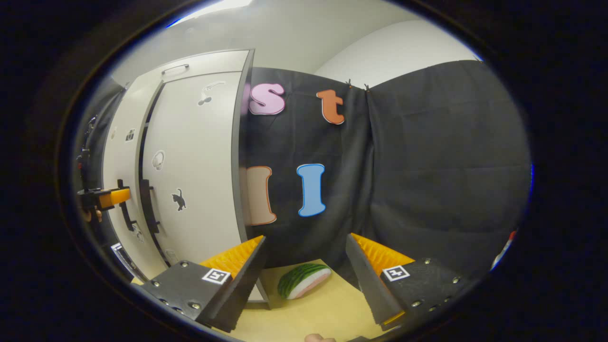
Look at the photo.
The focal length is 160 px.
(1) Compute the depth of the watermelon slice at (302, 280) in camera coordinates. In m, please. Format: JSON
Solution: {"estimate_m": 0.448}
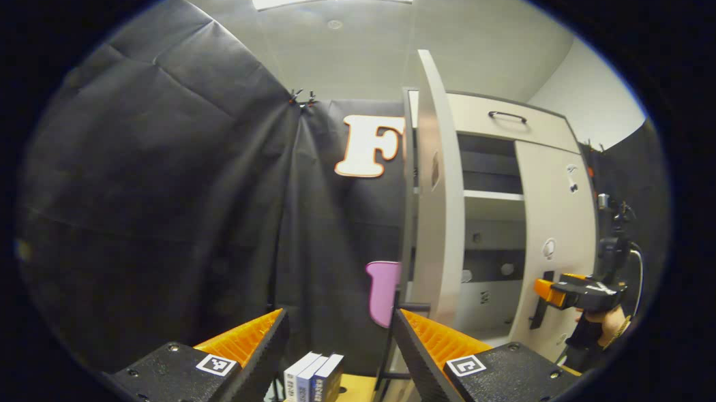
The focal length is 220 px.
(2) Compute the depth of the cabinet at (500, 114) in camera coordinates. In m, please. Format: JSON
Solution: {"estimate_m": 0.402}
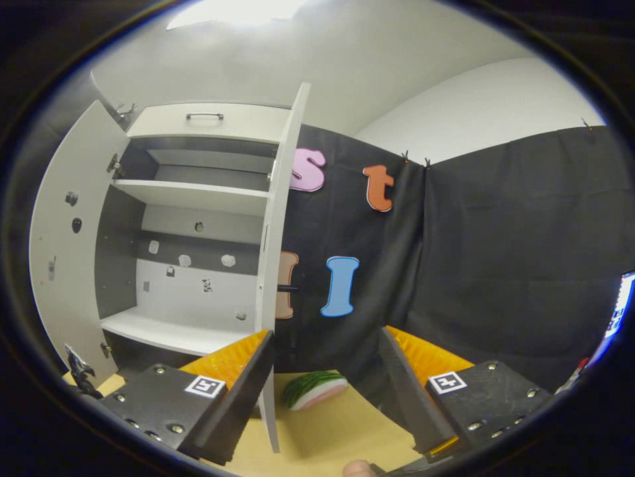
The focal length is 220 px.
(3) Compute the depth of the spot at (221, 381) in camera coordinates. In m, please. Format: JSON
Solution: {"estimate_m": 0.069}
